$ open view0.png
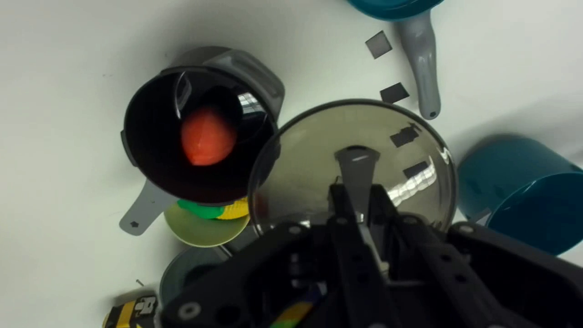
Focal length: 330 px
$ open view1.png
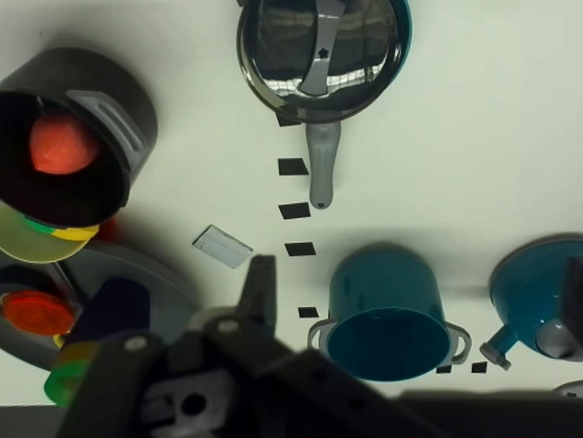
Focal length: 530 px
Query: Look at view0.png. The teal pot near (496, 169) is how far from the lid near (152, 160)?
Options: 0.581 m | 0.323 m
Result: 0.323 m
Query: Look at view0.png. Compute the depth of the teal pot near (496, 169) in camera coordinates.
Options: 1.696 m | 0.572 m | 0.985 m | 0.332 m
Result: 0.332 m
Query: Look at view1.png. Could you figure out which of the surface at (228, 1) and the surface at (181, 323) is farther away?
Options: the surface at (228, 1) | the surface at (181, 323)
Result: the surface at (181, 323)
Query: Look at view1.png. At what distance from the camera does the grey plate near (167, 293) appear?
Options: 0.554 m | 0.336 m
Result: 0.554 m
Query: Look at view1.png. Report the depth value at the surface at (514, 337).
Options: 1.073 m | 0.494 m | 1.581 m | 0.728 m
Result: 0.494 m
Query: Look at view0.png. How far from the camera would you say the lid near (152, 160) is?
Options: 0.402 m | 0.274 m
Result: 0.274 m
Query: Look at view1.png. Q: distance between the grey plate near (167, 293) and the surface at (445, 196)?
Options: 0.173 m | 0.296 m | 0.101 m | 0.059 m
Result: 0.296 m
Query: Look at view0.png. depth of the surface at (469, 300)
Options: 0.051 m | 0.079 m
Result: 0.079 m
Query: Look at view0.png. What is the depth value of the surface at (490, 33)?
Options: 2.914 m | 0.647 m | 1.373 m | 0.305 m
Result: 0.305 m
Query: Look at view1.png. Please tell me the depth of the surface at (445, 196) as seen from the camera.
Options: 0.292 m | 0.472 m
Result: 0.472 m
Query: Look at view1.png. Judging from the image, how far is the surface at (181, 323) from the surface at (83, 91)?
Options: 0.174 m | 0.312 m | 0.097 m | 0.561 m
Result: 0.312 m
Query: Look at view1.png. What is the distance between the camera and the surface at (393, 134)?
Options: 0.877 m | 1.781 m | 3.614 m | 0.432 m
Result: 0.432 m
